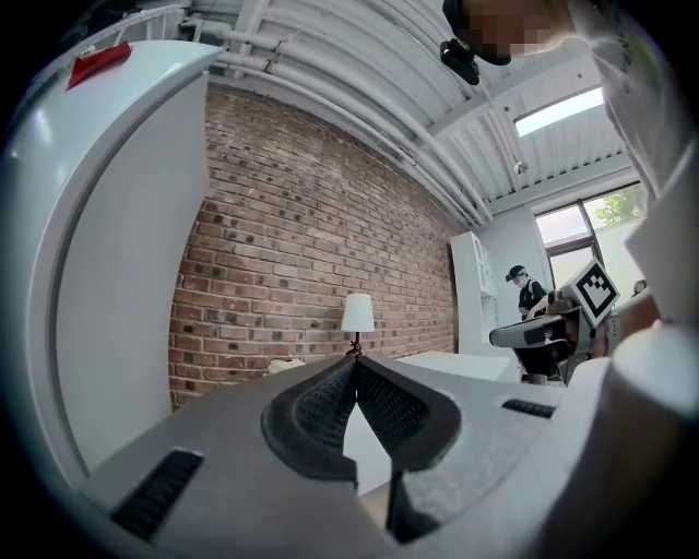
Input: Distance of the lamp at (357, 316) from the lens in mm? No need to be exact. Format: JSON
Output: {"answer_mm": 714}
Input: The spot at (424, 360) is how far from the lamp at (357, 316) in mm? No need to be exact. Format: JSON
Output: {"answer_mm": 598}
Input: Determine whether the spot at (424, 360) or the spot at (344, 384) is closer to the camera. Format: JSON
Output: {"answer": "spot at (344, 384)"}
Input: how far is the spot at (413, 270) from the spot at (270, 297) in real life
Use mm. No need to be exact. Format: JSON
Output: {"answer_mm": 1045}
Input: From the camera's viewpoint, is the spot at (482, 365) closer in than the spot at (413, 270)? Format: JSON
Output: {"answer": true}
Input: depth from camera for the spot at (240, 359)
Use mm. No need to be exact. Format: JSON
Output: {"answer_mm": 550}
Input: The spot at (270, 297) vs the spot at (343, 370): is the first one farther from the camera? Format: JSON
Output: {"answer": true}
